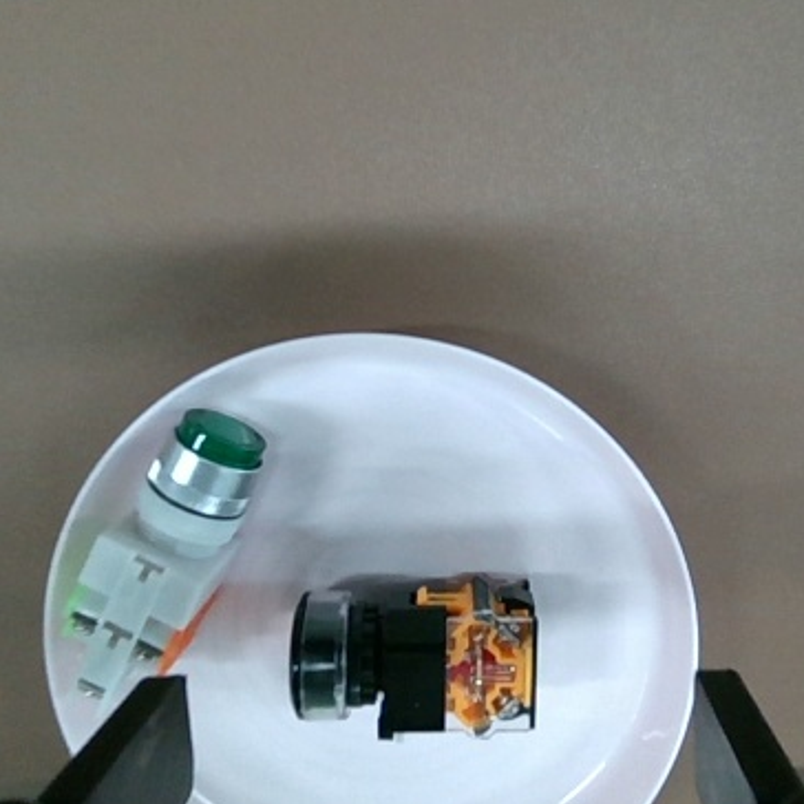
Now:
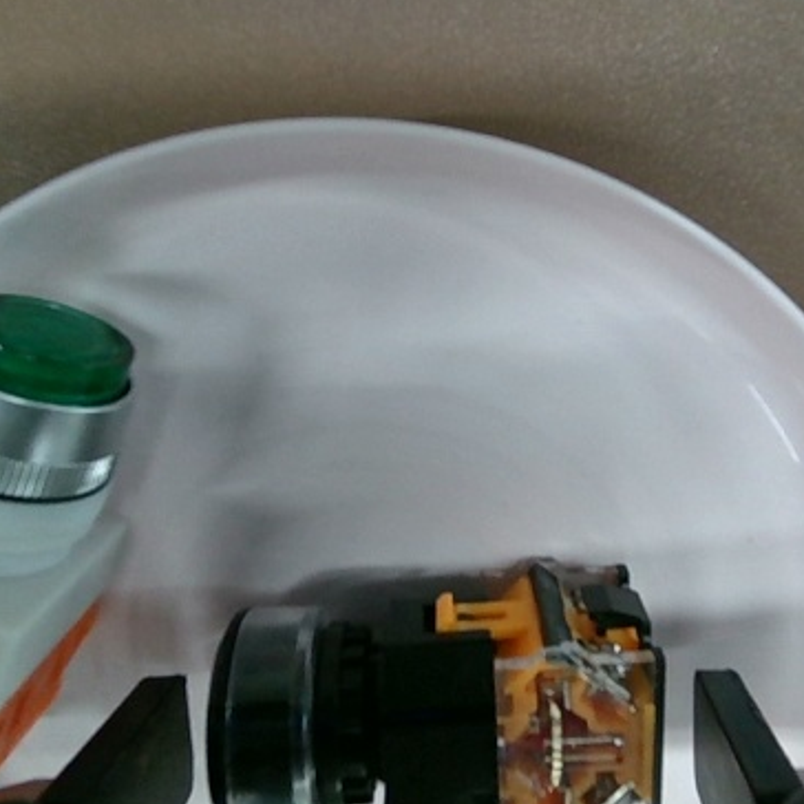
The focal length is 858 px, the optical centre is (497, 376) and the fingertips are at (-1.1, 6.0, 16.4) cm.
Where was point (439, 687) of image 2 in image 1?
[416, 634]
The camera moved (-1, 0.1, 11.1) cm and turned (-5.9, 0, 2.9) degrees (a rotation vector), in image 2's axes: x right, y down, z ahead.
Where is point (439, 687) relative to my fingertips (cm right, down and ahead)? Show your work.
In image 1: (416, 634)
Lens distortion: small
Corrected for the turn = (416, 634) rotated by (5.9, 0, -2.9) degrees = (429, 544)
Shift in y = 544 - 687 = -143 px
Pixels from centre = 544 - 376 = 168 px
Depth = (focal length × move down - pixels from centre × move ahead) / shift = (858 × 0.1 - 168 × 11.1) / (-143) = (85.8 - 1864.8) / (-143) = -1779 / (-143) = 12.4 cm
Right of the camera = (x - centre x) × depth / focal length = (439 - 497) × 12.4 / 858 = -0.8 cm
Down from the camera = (y - centre y) × depth / focal length = (687 - 376) × 12.4 / 858 = 4.5 cm
Offset = (right, down, depth) - fingertips = (-0.8, 4.5, 12.4) - (-1.1, 6.0, 16.4) = (0.3, -1.5, -4.0) cm
Would closing now pinch that exact spot? no
